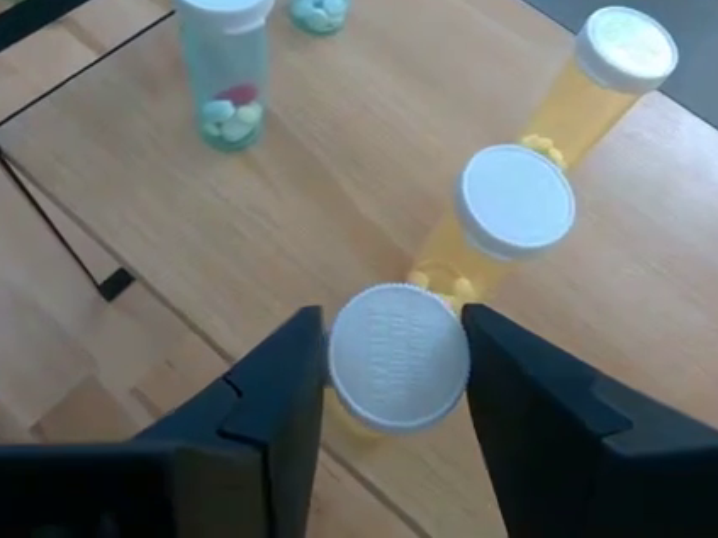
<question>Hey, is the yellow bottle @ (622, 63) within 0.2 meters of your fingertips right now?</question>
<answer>yes</answer>
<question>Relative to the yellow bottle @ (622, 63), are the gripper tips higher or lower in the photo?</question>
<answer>In the photo, the gripper tips appear lower than the yellow bottle @ (622, 63).</answer>
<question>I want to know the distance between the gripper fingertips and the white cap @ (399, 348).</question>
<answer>About 1.1 centimeters straight-line.</answer>
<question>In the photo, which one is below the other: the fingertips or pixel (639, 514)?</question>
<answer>In the photo, pixel (639, 514) is below the fingertips.</answer>
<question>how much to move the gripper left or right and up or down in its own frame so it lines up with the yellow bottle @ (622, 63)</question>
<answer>The gripper should go 6.2 centimeters right and 4.7 centimeters up.</answer>
